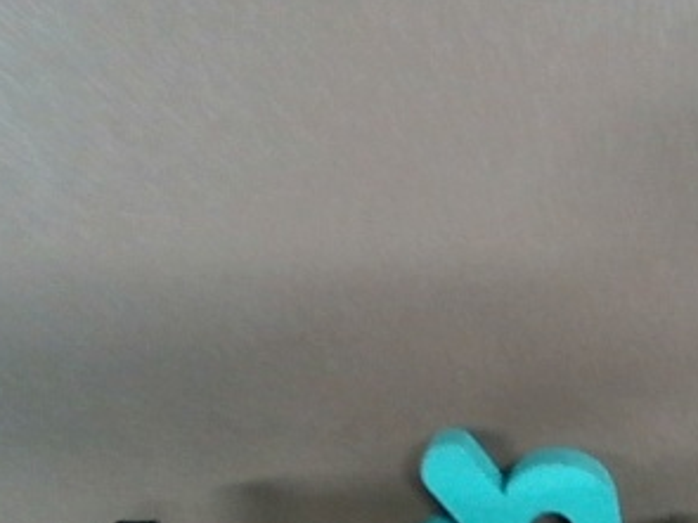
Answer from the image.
Input: So how far away from us is the point at (76, 15) in this picture?
A) 33.0 cm
B) 7.2 cm
C) 15.5 cm
Output: C
Input: So how far away from us is the point at (358, 188) in this picture?
A) 7.2 cm
B) 21.6 cm
C) 15.0 cm
D) 10.4 cm
Output: C
Input: So how far away from us is the point at (124, 519) in this picture?
A) 16.7 cm
B) 162.2 cm
C) 76.1 cm
D) 35.7 cm
Output: A
Input: So how far away from us is the point at (351, 121) in this picture?
A) 14.9 cm
B) 70.2 cm
C) 32.3 cm
Output: A
Input: So how far away from us is the point at (353, 351) in this picture?
A) 15.5 cm
B) 10.8 cm
Output: A
Input: So how far away from us is the point at (462, 43) in this picture?
A) 21.0 cm
B) 14.3 cm
Output: B
